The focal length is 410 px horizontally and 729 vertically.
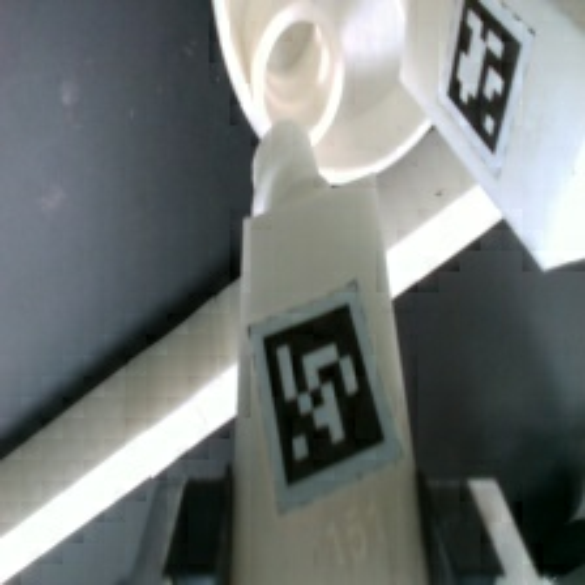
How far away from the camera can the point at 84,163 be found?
0.559 ft

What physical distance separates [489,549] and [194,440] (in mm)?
168

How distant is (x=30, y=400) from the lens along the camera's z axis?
0.708 feet

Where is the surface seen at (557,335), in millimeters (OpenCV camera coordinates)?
(198, 20, 315)

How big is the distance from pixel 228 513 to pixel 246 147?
4.91 inches

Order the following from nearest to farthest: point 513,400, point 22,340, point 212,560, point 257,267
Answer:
point 212,560, point 257,267, point 22,340, point 513,400

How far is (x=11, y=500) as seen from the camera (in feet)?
0.705

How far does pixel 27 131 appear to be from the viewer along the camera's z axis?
0.160 meters

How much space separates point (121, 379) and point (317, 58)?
0.139 m

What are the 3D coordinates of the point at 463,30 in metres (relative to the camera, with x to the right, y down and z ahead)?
(0.050, -0.044, 0.125)

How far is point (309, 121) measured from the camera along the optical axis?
156 mm

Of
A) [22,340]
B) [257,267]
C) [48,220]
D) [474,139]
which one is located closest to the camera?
[257,267]

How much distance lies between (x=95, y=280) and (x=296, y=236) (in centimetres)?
14.2

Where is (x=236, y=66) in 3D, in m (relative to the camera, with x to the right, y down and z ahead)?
(-0.020, -0.041, 0.136)

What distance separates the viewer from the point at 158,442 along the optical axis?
0.206m

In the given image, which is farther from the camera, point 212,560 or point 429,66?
point 429,66

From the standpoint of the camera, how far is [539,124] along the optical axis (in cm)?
10.9

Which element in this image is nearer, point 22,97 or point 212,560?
point 212,560

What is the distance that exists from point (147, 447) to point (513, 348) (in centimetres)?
25.7

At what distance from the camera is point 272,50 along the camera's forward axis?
163mm

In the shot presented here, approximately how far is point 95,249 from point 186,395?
0.056 m

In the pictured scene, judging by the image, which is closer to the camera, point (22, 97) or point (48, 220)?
point (22, 97)

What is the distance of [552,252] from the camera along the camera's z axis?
0.365 ft
